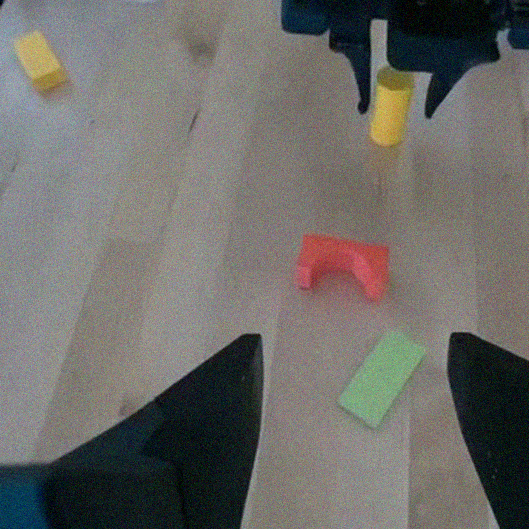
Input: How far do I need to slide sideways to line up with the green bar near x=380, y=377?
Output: 1.3 inches right, approximately.
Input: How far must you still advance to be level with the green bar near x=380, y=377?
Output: 7.3 inches in the pointing direction.
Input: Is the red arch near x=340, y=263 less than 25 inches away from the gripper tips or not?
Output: Yes.
